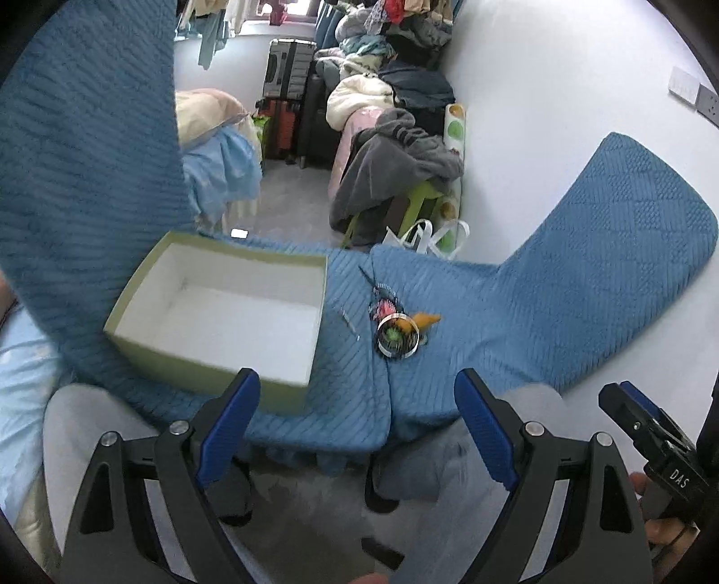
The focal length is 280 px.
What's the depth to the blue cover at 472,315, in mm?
520 millimeters.
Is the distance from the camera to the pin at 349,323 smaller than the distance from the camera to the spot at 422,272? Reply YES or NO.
YES.
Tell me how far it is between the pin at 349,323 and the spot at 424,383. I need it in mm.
147 millimeters.
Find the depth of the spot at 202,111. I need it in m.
0.41 meters.
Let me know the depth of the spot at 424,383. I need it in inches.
15 inches.
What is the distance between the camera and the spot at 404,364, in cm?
40 centimeters.
